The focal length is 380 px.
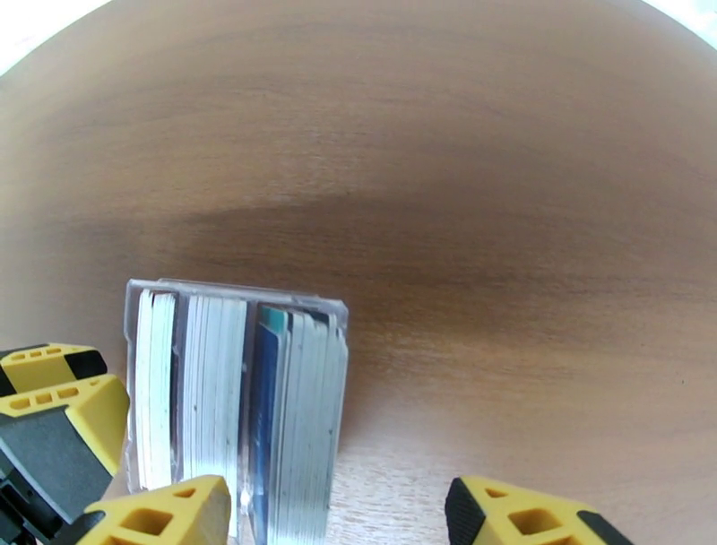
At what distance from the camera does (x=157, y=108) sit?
193mm

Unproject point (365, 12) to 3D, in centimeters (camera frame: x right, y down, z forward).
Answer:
(0.8, -17.1, 17.8)

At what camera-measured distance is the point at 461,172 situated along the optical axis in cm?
17.0

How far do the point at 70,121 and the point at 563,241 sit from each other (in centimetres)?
35.1

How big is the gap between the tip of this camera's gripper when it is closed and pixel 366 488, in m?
0.096

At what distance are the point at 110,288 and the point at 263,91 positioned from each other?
5.76 inches

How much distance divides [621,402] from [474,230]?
124 millimetres

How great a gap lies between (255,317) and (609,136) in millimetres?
206

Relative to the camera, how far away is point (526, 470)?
16.3 cm

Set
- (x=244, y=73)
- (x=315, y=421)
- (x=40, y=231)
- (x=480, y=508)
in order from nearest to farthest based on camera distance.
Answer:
(x=480, y=508), (x=315, y=421), (x=244, y=73), (x=40, y=231)

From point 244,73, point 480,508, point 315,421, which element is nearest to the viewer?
point 480,508

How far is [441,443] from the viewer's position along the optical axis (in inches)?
6.65

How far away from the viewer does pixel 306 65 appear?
181 mm

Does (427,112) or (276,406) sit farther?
(427,112)

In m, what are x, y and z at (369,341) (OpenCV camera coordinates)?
(0.008, 0.020, 0.174)

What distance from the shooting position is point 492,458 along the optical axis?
0.543 feet

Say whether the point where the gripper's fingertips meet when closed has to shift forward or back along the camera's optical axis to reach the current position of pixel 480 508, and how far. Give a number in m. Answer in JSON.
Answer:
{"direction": "back", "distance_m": 0.020}

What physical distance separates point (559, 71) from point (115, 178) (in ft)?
0.921

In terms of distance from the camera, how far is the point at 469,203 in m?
0.169

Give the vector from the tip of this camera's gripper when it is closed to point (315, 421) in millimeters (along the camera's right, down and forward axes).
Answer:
(-12, -16, 7)

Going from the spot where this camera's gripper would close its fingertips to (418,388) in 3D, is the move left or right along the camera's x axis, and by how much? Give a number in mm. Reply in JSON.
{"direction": "right", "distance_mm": 28}

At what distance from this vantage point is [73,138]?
0.205m

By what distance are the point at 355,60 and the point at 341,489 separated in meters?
0.228

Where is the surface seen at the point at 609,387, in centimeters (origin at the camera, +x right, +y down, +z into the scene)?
(13.4, 4.7, 15.8)

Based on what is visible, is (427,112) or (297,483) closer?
(297,483)

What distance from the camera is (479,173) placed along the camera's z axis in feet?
0.554

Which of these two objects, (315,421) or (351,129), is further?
(351,129)
